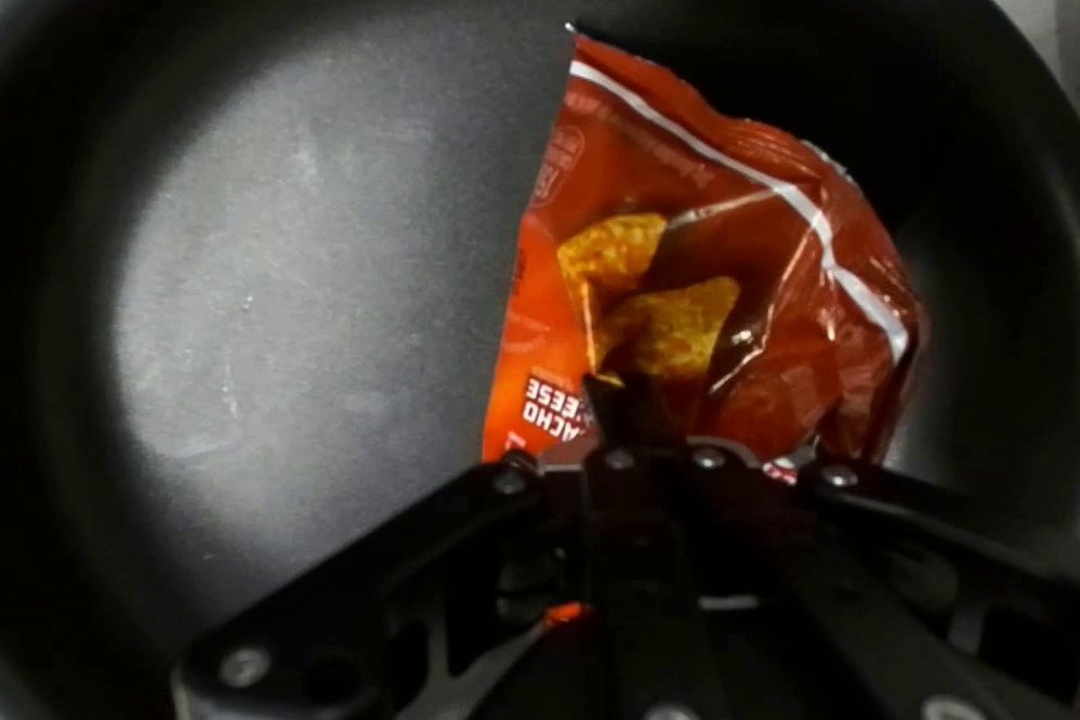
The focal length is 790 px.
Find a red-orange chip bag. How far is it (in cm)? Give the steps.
Position in the image: (711, 279)
Edge pixels: (518, 244), (923, 316)
Size in pixels = √((923 - 518)² + (316 - 244)²) = 411 px
Actual size ≈ 8.3 cm
Depth = focal length × actual size / size in pixels = 790 × 8.3 / 411 = 16.0 cm
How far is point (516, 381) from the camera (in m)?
0.178
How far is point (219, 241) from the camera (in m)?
0.212
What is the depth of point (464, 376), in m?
0.220
